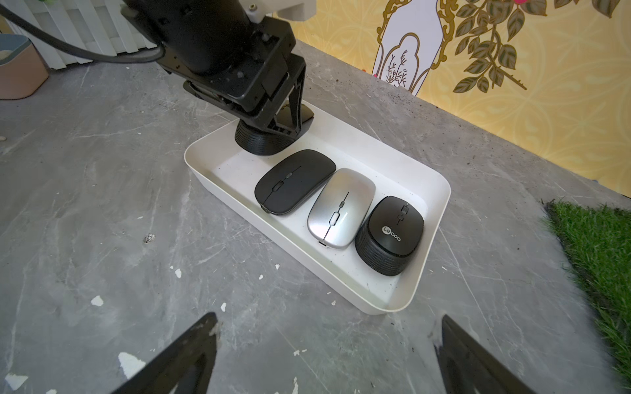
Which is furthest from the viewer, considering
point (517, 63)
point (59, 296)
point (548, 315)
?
point (517, 63)

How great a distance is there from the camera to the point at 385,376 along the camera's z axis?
0.184m

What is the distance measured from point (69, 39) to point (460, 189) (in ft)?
2.212

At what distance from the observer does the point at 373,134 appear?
15.64 inches

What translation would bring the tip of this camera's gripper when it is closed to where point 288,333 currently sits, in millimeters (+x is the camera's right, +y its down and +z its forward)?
(-27, 58, 94)

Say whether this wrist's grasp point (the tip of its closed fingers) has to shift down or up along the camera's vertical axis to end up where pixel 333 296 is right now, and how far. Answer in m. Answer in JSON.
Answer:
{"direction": "down", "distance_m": 0.038}

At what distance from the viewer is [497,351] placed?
205 millimetres

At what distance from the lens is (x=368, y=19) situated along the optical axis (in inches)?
19.95

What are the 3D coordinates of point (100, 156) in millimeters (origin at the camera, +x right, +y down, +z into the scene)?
(-270, -48, 274)

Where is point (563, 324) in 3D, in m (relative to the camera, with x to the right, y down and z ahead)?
(0.254, 0.123, 0.229)

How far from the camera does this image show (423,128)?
435mm

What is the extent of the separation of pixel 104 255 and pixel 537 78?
2.291 ft

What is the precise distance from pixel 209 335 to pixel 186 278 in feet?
0.449

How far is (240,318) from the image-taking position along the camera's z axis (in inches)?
7.50

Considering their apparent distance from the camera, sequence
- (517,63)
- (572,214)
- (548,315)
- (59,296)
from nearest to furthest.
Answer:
(59,296) < (548,315) < (572,214) < (517,63)

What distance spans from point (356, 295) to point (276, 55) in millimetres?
190

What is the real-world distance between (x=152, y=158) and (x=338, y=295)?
0.279m

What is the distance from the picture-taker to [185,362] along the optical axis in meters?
0.076

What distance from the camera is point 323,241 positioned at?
0.235 meters

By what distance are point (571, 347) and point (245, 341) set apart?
1.025 feet

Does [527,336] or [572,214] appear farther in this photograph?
[572,214]

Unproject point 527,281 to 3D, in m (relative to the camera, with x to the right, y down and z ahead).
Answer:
(0.240, 0.089, 0.254)

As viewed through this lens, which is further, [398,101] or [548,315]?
[398,101]

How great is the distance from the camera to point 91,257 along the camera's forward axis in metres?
0.203

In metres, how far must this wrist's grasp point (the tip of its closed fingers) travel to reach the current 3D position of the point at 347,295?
0.116

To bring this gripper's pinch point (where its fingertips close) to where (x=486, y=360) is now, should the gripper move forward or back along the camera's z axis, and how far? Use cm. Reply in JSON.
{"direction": "back", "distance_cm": 2.6}
